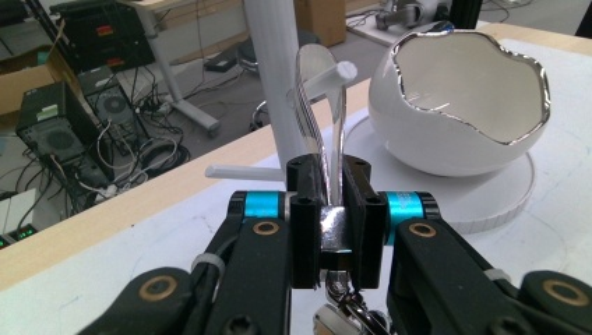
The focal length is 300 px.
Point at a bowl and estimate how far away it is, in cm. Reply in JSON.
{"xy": [460, 103], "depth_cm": 28.0}
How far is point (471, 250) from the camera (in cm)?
6.7
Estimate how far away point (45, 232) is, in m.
0.312
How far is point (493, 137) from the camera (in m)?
0.256
